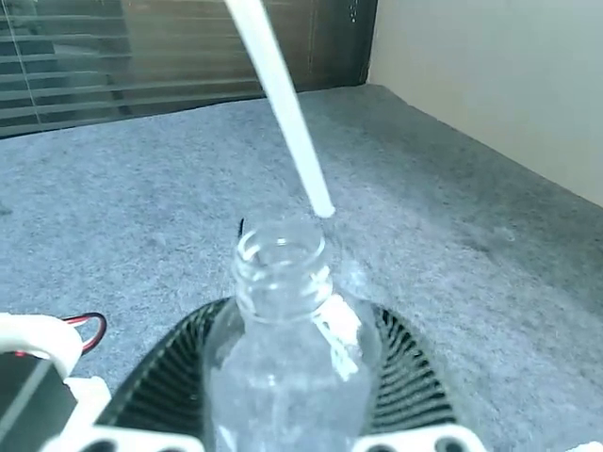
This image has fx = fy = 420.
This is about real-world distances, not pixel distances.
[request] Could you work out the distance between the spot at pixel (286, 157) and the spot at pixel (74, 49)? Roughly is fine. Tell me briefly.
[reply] 33 cm
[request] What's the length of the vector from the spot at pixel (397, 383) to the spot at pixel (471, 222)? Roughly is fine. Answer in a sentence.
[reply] It's about 37 cm.
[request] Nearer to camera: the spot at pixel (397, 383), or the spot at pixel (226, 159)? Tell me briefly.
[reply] Closer: the spot at pixel (397, 383)
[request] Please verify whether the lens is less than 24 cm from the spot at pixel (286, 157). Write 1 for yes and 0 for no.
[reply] 0
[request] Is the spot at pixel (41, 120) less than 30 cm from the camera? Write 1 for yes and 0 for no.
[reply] 0
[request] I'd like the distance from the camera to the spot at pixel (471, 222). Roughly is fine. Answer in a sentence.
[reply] I'd estimate 43 cm.
